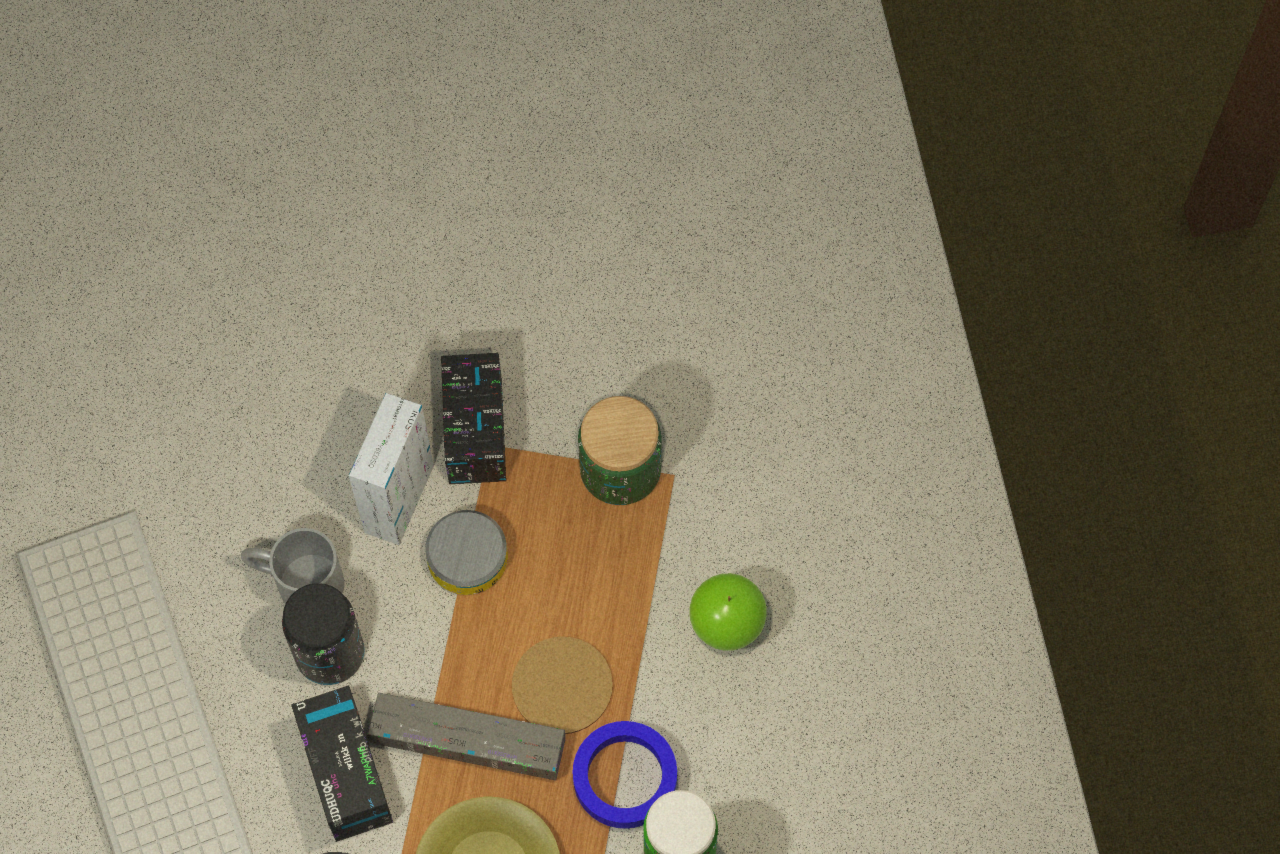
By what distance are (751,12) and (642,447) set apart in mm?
608

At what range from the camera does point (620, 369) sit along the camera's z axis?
2.909 metres

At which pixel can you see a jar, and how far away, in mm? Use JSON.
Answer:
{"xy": [323, 634], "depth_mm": 2662}

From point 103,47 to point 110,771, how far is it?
0.860 meters

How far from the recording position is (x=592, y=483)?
110.68 inches

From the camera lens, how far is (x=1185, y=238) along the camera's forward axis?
384.0cm

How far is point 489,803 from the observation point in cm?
270.5

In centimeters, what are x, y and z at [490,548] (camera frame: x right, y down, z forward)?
(-15.6, 12.6, 279.0)

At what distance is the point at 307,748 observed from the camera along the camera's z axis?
2.668 m

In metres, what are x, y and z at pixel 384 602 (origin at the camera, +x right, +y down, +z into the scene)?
(-0.268, 0.184, 2.807)

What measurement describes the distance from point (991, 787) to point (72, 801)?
3.068 ft

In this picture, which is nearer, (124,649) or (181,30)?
(124,649)

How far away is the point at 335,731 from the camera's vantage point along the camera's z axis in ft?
8.775

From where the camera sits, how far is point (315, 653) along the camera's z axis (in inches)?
105.27

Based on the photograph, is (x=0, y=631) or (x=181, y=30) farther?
(x=181, y=30)

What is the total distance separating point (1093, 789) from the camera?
3529 mm

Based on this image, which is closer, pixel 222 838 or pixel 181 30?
pixel 222 838

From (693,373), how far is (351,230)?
41.6 centimetres
